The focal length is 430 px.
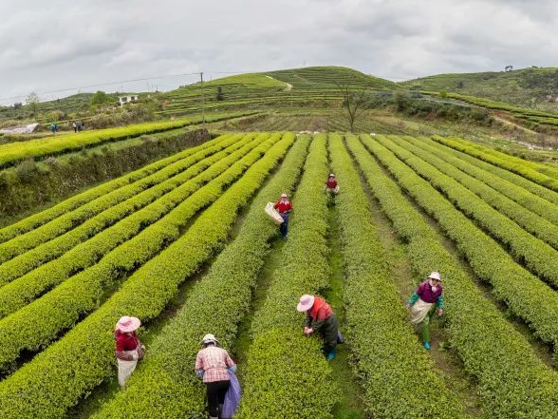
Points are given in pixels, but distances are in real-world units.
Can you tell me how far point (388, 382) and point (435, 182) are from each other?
68.7ft

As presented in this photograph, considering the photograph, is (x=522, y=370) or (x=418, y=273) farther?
(x=418, y=273)

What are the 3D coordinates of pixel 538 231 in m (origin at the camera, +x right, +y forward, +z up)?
(12.35, 18.77, -1.04)

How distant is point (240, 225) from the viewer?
818 inches

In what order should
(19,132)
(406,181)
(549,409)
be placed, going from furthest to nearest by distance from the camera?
(19,132), (406,181), (549,409)

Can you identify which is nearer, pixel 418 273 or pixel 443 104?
pixel 418 273

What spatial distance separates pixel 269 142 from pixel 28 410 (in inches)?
1468

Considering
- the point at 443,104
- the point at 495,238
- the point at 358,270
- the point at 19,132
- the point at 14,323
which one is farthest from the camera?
the point at 443,104

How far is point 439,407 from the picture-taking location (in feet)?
26.8

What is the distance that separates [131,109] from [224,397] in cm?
7565

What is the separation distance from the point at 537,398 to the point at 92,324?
10624 millimetres

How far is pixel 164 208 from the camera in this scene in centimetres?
2179

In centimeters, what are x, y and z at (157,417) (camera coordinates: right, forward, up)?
(-223, 855, -392)

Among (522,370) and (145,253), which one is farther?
(145,253)

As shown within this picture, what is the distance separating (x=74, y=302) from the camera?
515 inches

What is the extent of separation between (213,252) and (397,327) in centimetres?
892

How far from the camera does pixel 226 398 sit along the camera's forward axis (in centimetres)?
912

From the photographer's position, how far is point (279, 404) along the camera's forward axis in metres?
8.51

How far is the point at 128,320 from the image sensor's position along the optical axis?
10090 millimetres

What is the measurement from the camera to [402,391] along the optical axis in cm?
859

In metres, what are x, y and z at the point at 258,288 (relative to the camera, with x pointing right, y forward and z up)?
(-0.59, 14.63, -2.63)

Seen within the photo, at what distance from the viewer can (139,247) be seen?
659 inches

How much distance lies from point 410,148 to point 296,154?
13.1 metres
